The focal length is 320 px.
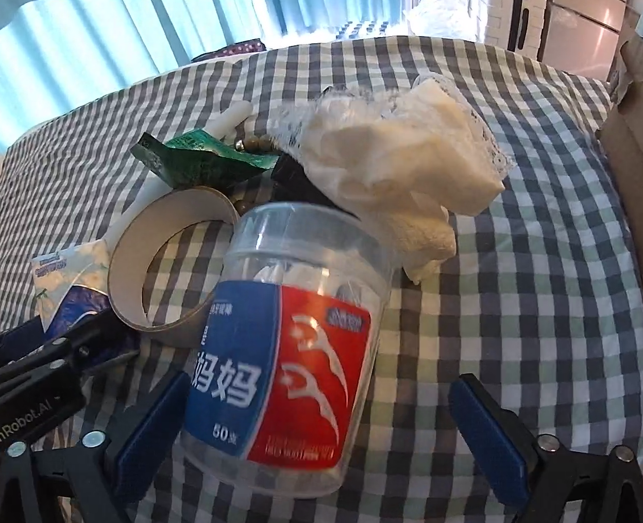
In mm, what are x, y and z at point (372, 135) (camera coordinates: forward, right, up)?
(78, 13, 33)

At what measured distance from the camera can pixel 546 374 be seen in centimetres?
10.5

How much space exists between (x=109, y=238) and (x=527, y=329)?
9.13 inches

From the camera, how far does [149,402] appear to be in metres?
0.08

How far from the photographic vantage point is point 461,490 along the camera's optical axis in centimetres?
9.3

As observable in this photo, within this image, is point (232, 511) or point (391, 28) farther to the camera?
point (391, 28)

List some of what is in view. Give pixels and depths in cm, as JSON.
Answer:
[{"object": "jar", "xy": [287, 349], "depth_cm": 8.0}]

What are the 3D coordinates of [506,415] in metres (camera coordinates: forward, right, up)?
(0.073, 0.054, -0.044)

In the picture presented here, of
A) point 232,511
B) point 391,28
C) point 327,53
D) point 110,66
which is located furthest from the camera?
point 391,28

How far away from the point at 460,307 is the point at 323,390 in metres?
0.08

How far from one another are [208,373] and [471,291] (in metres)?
0.11

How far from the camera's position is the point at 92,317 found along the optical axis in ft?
0.43

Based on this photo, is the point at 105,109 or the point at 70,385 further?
the point at 105,109

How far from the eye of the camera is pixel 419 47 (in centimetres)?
20.9

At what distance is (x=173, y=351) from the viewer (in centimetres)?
14.4

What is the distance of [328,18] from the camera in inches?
57.90

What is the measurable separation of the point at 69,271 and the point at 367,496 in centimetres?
18.8

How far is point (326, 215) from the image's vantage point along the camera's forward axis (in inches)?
3.76
